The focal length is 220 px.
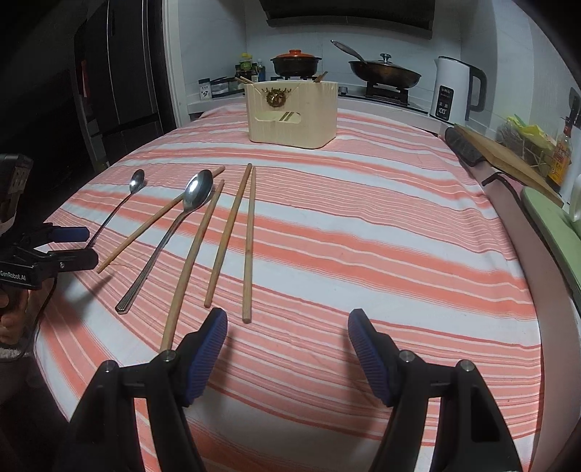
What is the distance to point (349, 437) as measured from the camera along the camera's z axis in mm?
87

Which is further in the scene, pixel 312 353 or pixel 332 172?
pixel 332 172

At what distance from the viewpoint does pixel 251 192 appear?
0.852 feet

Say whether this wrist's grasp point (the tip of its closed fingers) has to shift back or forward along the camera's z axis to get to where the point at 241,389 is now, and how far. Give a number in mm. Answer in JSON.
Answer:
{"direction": "back", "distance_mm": 18}

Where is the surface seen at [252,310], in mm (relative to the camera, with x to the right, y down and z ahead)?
(-24, 42, 151)

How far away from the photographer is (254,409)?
10.2 cm

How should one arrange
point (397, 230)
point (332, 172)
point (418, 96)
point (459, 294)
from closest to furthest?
1. point (459, 294)
2. point (397, 230)
3. point (332, 172)
4. point (418, 96)

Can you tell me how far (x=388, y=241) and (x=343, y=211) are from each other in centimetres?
6.0

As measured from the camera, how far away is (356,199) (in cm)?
24.5

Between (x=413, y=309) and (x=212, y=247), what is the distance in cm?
17.7

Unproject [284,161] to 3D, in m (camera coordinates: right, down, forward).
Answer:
(-0.003, -0.137, 0.324)

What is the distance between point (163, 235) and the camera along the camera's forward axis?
8.39 inches

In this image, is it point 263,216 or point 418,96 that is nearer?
point 263,216

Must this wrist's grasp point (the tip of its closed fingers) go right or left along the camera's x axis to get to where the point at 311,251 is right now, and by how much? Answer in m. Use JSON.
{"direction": "right", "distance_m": 0.020}

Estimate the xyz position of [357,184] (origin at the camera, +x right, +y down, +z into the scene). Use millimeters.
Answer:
(91, -85, 269)

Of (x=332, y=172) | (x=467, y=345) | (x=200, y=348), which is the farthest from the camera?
(x=332, y=172)

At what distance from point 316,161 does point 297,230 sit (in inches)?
6.34

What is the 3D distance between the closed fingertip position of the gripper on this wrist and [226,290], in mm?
59

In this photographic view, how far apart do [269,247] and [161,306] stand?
0.105 metres

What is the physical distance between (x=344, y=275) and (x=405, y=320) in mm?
60

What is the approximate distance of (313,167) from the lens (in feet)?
1.005

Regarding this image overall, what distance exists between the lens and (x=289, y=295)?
0.159 metres

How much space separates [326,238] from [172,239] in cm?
15.3

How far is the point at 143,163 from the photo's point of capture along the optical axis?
1.315 ft

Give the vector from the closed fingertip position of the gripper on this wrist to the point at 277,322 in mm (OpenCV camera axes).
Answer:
(-7, 11, 14)

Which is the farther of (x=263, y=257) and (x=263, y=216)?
(x=263, y=216)

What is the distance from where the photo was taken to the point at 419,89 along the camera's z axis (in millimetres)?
806
